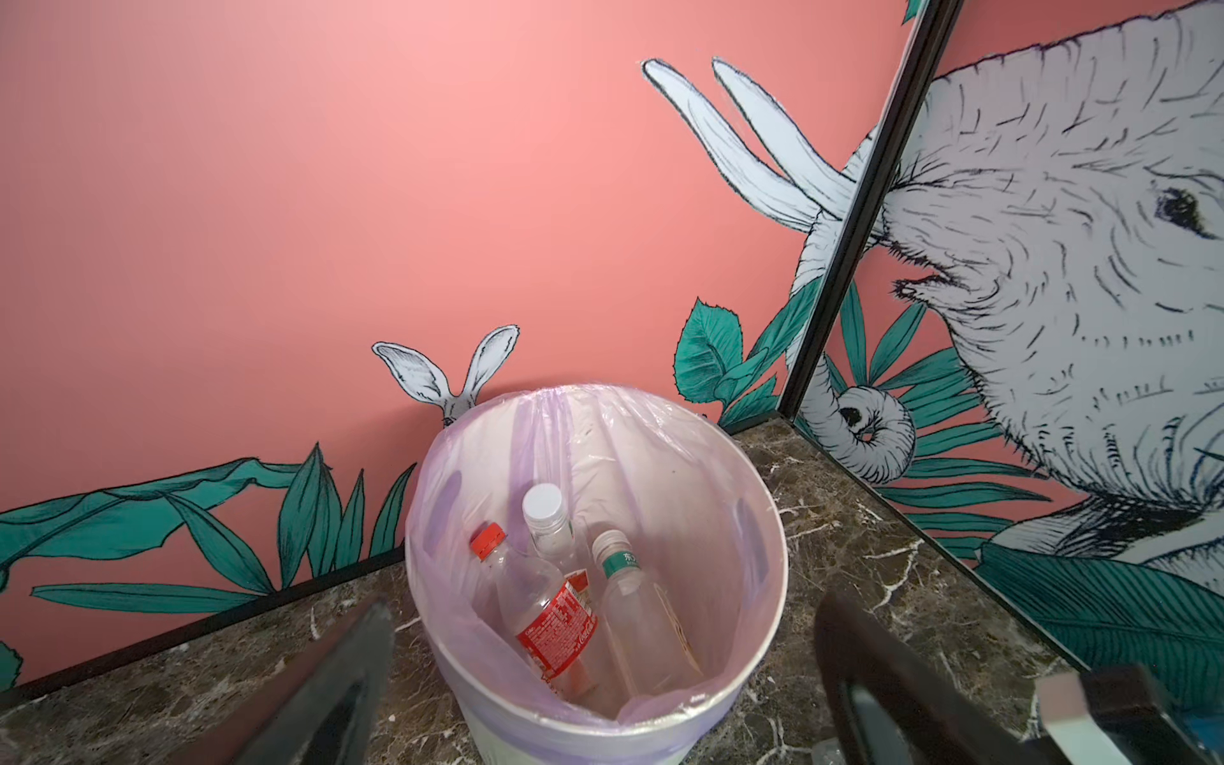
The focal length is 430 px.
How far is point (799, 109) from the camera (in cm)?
58.6
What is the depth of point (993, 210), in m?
0.575
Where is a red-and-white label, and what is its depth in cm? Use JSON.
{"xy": [554, 639], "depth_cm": 36.9}
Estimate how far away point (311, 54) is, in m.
0.340
